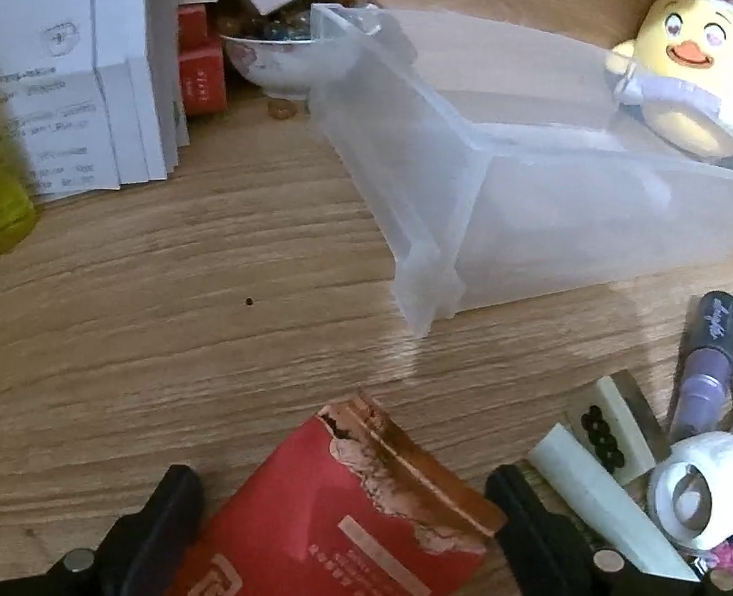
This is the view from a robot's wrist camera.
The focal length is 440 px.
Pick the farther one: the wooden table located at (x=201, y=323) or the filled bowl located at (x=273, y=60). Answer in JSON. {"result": "filled bowl"}
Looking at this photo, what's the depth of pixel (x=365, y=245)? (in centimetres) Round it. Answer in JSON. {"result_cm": 19}
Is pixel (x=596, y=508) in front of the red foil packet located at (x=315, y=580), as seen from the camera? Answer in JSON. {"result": false}
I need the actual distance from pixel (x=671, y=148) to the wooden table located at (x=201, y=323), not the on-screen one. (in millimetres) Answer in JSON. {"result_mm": 343}
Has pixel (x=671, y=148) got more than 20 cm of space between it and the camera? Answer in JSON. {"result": true}
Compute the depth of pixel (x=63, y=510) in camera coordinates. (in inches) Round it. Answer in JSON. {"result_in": 4}
